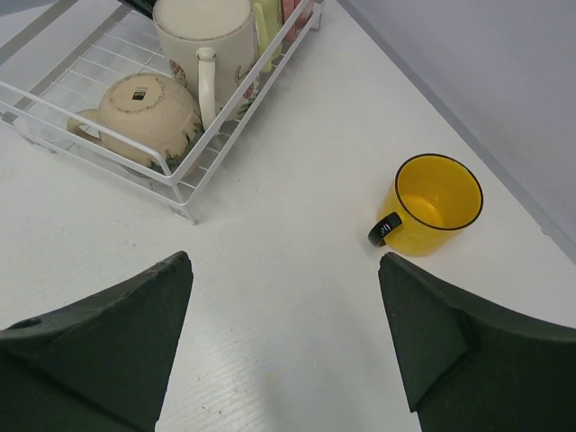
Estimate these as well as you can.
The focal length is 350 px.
### Estimate the camera's range to the surface at (215, 175).
446 mm

### If I drew a straight line from the surface at (304, 311) to the surface at (171, 414), how long would it be?
160 mm

### whats closer to the camera the surface at (26, 363) or the surface at (286, 409)
the surface at (26, 363)

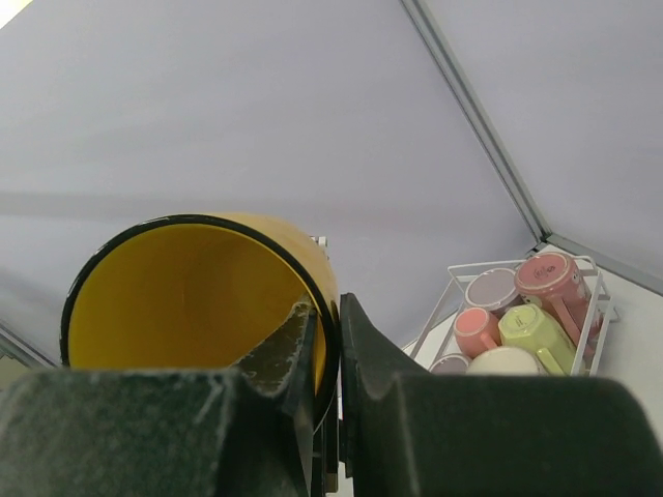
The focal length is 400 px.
### Estimate the camera's range to the surface at (514, 207).
903 mm

### If I drew a straight line from the surface at (142, 48) to the surface at (170, 100), how long would it be?
92 mm

### whats closer to the camera the surface at (142, 48) or the surface at (343, 207)
the surface at (142, 48)

